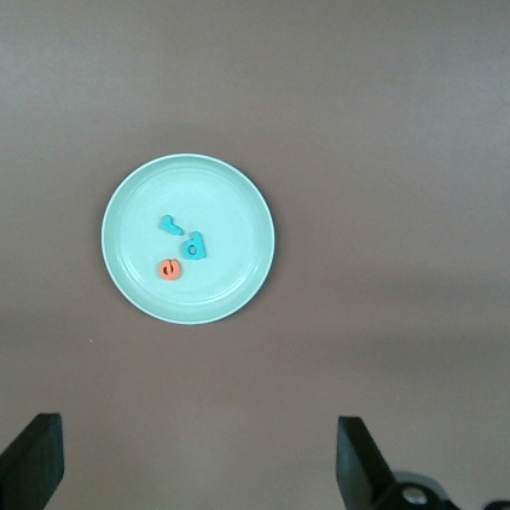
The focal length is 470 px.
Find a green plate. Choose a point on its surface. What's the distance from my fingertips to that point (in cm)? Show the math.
Where the fingertips would meet: pixel (204, 427), depth: about 16.4 cm
Green plate: pixel (232, 207), depth: about 54.7 cm
Ahead = object depth - fingertip depth = 54.7 - 16.4 = 38.3 cm
Right of the fingertips: about 0.8 cm
Down from the fingertips: about -11.8 cm
Distance = sqrt(ahead^2 + right^2 + down^2) = sqrt(38.3^2 + 0.8^2 + (-11.8)^2) = 40.1 cm
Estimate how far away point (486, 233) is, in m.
0.556
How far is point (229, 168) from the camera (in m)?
0.523
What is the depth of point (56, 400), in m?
0.609
